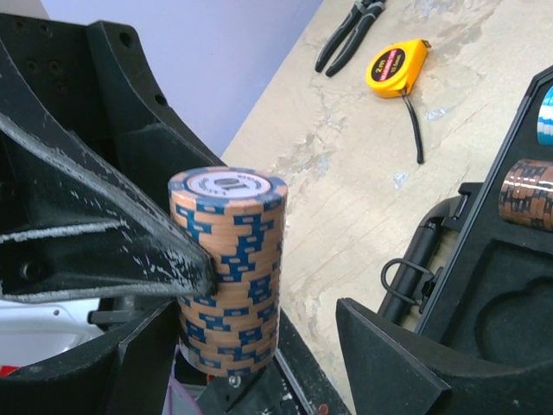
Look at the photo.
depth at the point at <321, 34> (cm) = 56
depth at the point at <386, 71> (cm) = 40
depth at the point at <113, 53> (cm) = 16
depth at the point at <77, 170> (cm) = 11
